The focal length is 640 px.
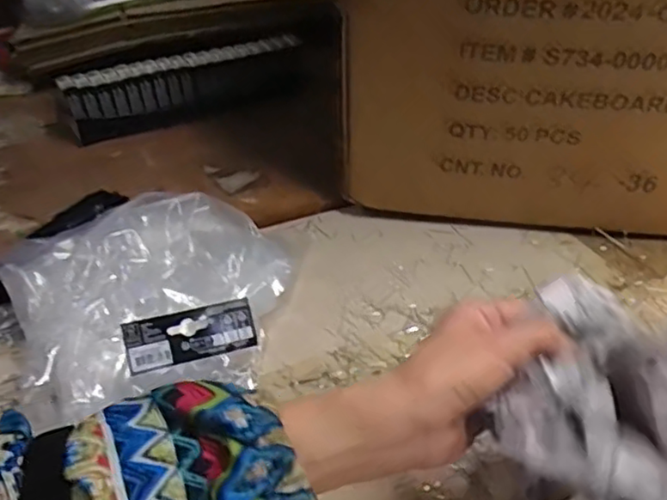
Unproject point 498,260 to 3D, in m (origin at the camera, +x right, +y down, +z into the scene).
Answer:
(0.164, 0.011, 0.641)

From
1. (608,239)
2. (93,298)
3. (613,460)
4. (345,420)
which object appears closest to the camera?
(613,460)

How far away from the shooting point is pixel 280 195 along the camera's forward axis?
28.64 inches

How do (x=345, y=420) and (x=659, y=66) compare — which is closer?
(x=345, y=420)

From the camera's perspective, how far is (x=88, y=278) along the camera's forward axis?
19.64 inches

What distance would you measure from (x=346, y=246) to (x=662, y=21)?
0.34m

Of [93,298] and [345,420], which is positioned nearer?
[345,420]

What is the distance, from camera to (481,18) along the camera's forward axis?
0.54m

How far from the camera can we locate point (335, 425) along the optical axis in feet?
1.08

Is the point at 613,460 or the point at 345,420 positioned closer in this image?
the point at 613,460

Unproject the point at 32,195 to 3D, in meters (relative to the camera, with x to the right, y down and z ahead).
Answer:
(-0.361, -0.065, 0.764)

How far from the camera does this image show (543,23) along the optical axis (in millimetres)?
533

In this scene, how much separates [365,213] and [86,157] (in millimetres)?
382

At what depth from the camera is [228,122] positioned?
0.88 metres

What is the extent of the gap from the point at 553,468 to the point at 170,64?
0.71 m

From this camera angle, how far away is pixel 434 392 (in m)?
0.33

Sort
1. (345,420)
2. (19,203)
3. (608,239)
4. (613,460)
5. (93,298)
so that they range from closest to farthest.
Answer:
(613,460) < (345,420) < (93,298) < (608,239) < (19,203)

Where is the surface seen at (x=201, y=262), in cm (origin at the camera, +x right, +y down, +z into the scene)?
(-11.3, 1.1, 54.9)

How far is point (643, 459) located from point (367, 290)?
1.113 ft

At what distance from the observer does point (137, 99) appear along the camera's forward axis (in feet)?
2.66

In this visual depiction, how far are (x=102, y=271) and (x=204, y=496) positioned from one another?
0.25m

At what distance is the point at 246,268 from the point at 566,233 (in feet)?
1.11

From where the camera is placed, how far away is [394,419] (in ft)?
1.07
